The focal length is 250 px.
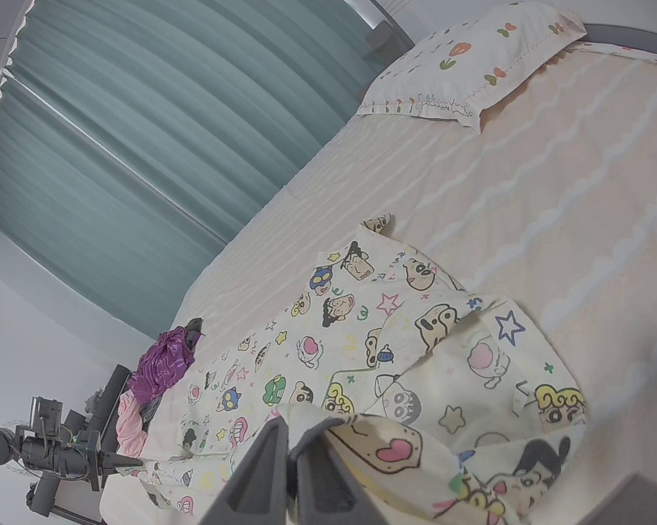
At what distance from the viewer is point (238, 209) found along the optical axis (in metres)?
1.606

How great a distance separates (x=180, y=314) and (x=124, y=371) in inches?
60.64

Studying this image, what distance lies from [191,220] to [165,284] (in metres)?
0.702

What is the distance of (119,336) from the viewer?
195.8 cm

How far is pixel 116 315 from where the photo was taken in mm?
1964

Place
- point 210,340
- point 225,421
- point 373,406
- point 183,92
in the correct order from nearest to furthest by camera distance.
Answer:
1. point 373,406
2. point 225,421
3. point 210,340
4. point 183,92

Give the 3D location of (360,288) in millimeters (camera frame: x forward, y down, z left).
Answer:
(305, 31, -40)

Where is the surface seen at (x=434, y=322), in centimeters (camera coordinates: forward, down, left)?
(19.9, 4.8, -8.9)

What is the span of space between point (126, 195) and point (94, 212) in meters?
0.384

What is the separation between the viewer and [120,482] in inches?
16.66

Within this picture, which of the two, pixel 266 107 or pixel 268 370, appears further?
pixel 266 107

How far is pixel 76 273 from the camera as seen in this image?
5.349 ft

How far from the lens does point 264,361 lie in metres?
0.363

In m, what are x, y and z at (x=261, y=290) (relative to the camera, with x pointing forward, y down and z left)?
(0.582, 0.067, 0.162)

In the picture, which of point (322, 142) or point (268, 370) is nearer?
point (268, 370)

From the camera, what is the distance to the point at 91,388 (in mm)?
1550

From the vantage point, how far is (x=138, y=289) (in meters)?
1.828

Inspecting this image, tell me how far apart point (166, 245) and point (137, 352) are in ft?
4.598

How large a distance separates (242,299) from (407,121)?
633mm

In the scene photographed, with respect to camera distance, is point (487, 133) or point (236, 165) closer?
point (487, 133)

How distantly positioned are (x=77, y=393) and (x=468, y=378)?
9.879 feet

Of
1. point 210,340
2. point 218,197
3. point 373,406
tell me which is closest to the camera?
point 373,406

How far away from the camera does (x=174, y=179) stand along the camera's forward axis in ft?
4.675
